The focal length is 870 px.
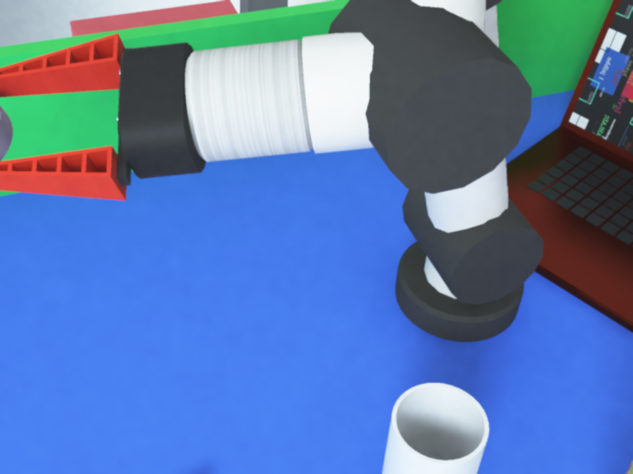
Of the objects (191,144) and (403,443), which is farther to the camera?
(403,443)

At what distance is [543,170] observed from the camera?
1.00 metres

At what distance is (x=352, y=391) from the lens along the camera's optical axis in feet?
2.53

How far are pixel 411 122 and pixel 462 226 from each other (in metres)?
0.28

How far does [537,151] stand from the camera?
1.03 metres

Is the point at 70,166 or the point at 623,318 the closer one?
the point at 70,166

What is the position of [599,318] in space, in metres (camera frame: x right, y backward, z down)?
(0.277, -0.849, 0.080)

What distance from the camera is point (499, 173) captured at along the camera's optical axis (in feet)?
2.35

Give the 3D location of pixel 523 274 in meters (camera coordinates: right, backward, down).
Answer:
(0.188, -0.788, 0.034)

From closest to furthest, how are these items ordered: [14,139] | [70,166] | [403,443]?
1. [70,166]
2. [403,443]
3. [14,139]

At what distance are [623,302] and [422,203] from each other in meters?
0.23

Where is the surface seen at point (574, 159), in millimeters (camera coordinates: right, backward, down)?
(302, -1016, -91)

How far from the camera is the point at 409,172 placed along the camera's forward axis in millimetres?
506

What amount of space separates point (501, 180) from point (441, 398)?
0.19 meters

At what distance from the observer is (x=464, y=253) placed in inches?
29.06

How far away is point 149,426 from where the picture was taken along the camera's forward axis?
0.74 meters

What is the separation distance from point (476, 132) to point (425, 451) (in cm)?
32.4

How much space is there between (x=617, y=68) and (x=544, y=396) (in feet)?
1.42

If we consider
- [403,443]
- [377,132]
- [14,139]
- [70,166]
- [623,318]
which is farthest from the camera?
[14,139]

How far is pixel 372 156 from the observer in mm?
1026

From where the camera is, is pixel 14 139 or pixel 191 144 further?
pixel 14 139

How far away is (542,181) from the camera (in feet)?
3.23

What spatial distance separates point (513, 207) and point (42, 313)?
1.477 ft
